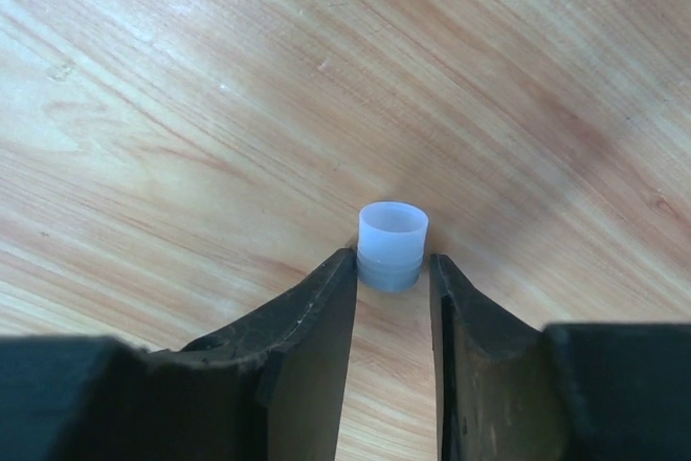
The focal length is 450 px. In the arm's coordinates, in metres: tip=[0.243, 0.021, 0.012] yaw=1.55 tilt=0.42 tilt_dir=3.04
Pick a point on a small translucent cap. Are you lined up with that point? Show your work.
Small translucent cap: at (393, 222)
Where the gripper would land: (391, 261)
Offset right in the image ≈ 0.002 m
Offset up in the image ≈ 0.017 m
Image right, in the arm's axes = (cos(yaw), sin(yaw)) = (cos(1.55), sin(1.55)) = (0.021, 1.000)
Image up, in the arm's axes = (-sin(yaw), cos(yaw)) = (-1.000, 0.021)
Move = offset right × image right + offset up × image up = 0.002 × (0.021, 1.000) + 0.017 × (-1.000, 0.021) = (-0.017, 0.002) m
Goal = tip + move = (0.243, 0.021) + (-0.017, 0.002) = (0.226, 0.023) m
Length of the move = √((-0.017)² + 0.002²) = 0.017 m
Lined up (within 0.02 m)? 0.017 < 0.02, so yes
